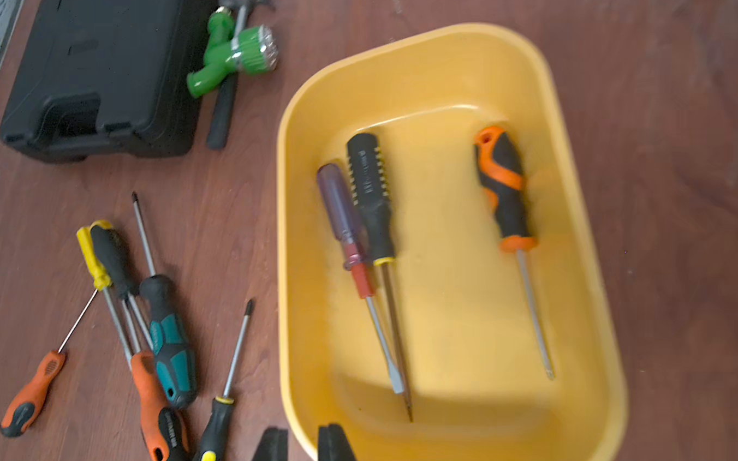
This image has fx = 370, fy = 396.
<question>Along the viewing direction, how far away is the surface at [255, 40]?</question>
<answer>323 millimetres.</answer>
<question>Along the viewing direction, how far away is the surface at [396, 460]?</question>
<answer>204 millimetres.</answer>
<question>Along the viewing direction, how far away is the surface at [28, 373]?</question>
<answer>326 millimetres.</answer>
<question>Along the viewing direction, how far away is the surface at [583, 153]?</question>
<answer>273 millimetres.</answer>
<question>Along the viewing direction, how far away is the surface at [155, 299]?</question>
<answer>290 millimetres.</answer>
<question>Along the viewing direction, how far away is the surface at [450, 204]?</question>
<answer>274 millimetres.</answer>
